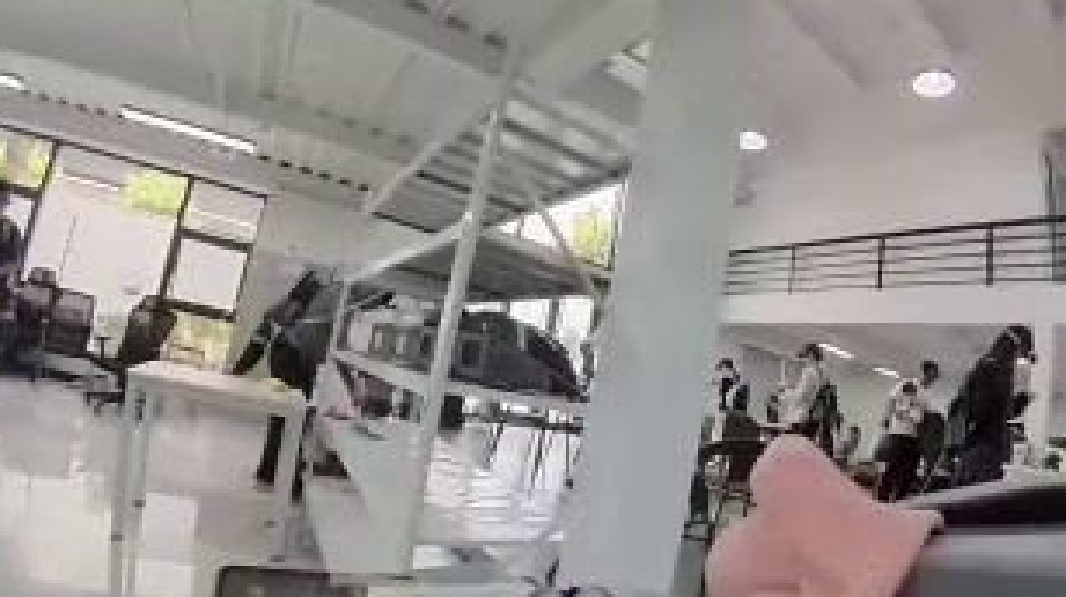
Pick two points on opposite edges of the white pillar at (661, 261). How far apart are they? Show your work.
Physical size: about 27.7 cm
Endpoints: (620, 254), (720, 271)
Size in pixels = sqrt((720 - 620)^2 + (271 - 254)^2) = 101 px
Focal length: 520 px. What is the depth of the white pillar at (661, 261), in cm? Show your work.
Distance = focal length * physical size / size in pixels = 520 * 27.7 / 101 = 142.6 cm
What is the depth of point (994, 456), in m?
2.42
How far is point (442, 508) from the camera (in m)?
1.57
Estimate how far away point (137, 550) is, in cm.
176.1
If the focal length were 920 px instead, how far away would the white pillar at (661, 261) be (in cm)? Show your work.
Distance = focal length * physical size / size in pixels = 920 * 27.7 / 101 = 252.3 cm
